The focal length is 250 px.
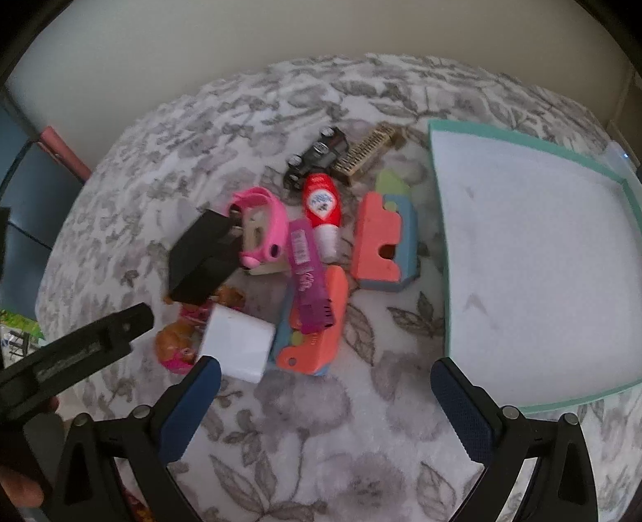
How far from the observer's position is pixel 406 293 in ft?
0.53

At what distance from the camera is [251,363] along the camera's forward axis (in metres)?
0.14

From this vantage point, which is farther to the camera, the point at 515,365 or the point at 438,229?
the point at 438,229

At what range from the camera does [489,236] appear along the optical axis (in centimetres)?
16.0

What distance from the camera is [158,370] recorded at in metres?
0.18

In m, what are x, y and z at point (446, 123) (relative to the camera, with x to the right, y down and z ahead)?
(0.111, -0.128, 0.184)

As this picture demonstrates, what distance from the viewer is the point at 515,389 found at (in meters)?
0.11

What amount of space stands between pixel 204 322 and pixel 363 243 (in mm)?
122

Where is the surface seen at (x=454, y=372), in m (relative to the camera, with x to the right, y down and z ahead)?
(0.053, 0.042, 0.082)

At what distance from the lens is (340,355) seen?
0.505ft

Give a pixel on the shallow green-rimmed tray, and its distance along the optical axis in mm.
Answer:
(539, 268), 139 mm

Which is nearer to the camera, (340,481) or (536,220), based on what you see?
(340,481)

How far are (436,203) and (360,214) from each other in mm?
67

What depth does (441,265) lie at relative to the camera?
0.16 meters

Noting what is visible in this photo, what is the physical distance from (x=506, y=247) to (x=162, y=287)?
304 millimetres

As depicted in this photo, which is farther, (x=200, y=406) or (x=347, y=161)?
(x=347, y=161)

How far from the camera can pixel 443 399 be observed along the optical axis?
0.08 metres

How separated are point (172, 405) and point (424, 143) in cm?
27.1
